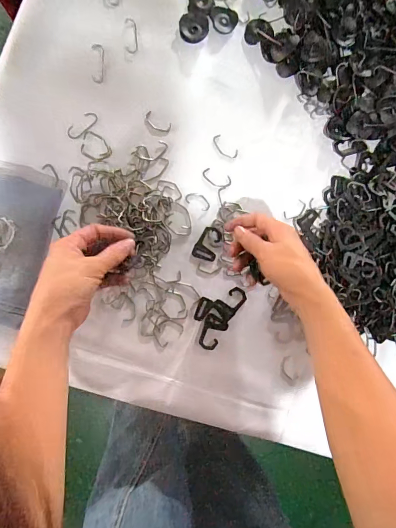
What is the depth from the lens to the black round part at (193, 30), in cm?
45.0
